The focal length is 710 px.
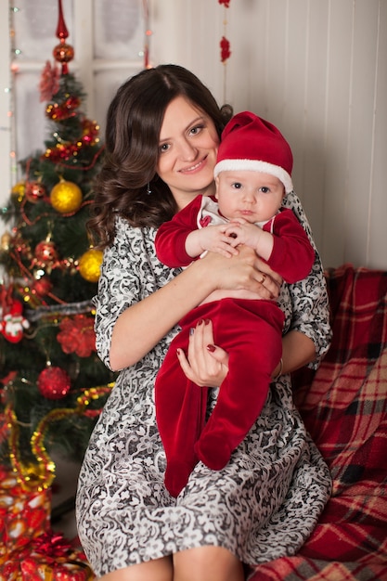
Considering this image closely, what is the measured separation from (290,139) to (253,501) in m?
1.49

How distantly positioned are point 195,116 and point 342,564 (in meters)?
1.20

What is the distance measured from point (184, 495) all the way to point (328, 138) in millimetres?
1420

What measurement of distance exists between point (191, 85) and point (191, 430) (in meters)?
0.98

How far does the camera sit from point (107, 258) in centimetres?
194

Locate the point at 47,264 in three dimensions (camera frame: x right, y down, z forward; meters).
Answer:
(-0.55, -0.10, 2.66)

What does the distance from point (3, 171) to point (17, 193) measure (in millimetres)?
703

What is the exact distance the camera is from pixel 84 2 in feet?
11.1

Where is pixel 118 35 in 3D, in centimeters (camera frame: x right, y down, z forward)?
(-37, -125, 349)

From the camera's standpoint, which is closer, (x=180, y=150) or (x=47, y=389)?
(x=180, y=150)

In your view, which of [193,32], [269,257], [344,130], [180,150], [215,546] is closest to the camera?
[215,546]

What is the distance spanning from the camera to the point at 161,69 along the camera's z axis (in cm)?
202

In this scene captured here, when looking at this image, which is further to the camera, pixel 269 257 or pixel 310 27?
pixel 310 27

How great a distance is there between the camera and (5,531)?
2268 mm

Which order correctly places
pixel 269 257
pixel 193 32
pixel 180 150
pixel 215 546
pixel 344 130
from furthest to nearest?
pixel 193 32
pixel 344 130
pixel 180 150
pixel 269 257
pixel 215 546

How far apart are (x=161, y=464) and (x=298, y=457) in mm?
336

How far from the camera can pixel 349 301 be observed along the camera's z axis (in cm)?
211

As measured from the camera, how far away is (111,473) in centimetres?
163

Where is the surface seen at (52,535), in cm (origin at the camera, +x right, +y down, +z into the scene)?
(-47, 81, 234)

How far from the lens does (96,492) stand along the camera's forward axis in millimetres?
1612

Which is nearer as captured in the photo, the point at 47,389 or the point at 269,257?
the point at 269,257

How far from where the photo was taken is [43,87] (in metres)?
2.79

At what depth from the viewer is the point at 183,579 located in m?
1.36
